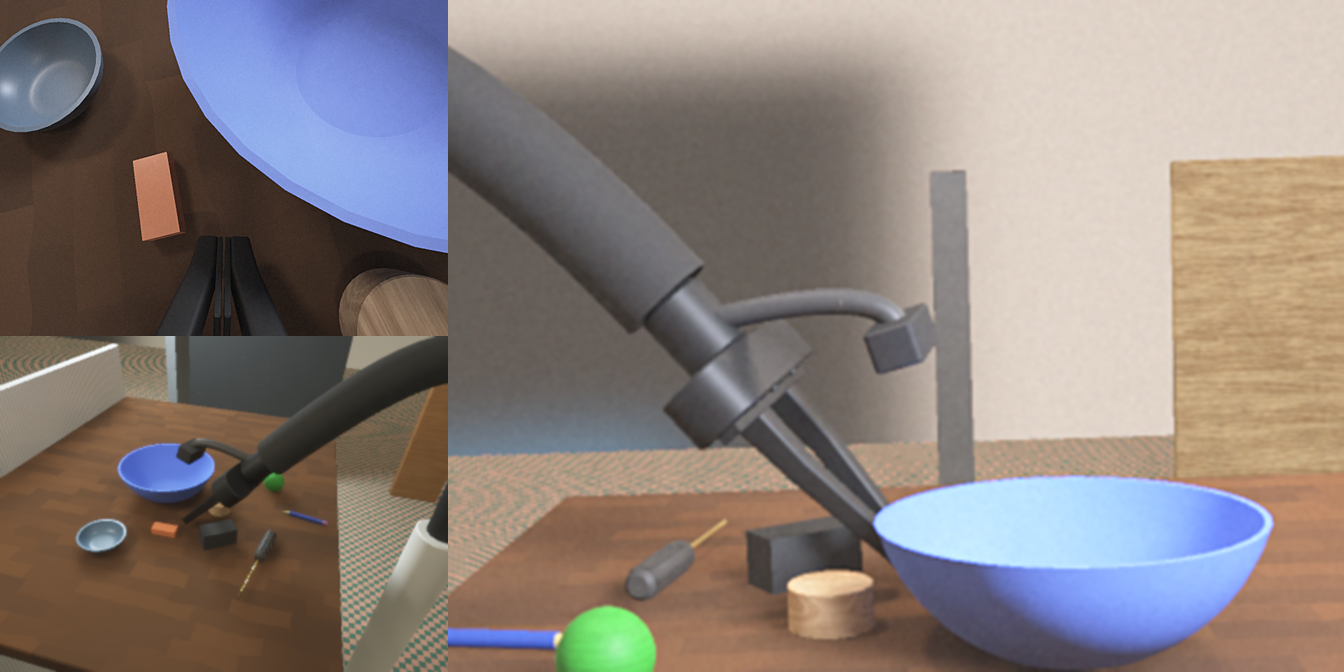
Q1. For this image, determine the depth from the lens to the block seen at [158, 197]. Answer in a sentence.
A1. The block seen at [158, 197] sits about 12.5 cm away.

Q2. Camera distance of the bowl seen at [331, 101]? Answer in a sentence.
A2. It's roughly 13.4 cm from the lens.

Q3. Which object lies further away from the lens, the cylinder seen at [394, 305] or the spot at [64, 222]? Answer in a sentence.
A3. The spot at [64, 222] is the farther one.

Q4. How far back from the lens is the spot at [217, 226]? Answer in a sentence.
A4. Its depth is about 12.8 cm.

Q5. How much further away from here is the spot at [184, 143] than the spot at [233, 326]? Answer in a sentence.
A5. Depth difference is 2.9 cm.

